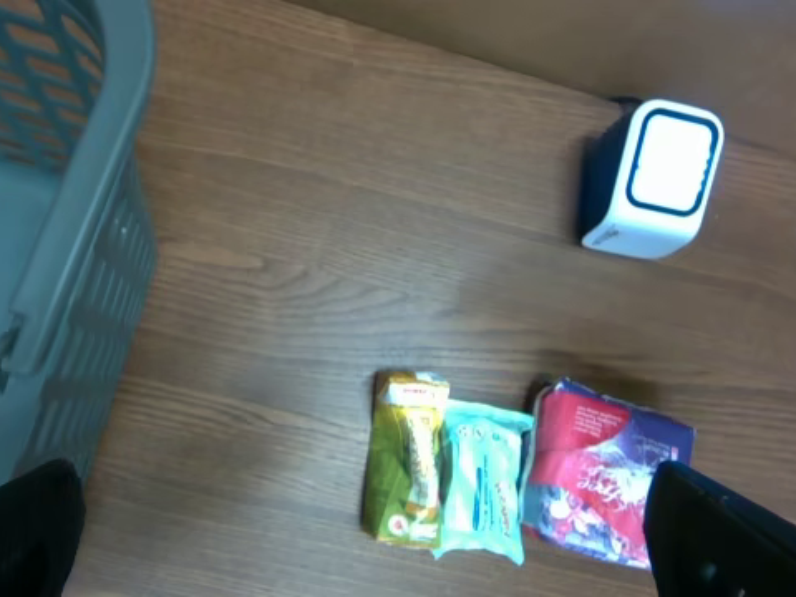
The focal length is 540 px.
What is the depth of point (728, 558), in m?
0.068
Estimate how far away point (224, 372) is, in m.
0.452
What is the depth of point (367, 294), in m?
0.481
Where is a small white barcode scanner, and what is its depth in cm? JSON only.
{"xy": [654, 158], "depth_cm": 46.2}
